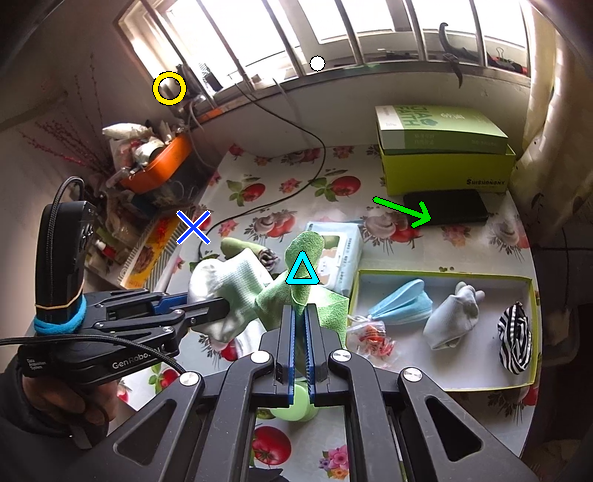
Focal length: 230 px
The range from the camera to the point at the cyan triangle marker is twelve centimetres.
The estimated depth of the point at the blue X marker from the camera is fifty-five centimetres.
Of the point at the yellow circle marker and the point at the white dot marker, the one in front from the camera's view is the point at the white dot marker.
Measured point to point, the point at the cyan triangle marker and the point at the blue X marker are fifty-one centimetres apart.
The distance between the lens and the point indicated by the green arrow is thirty-four centimetres.
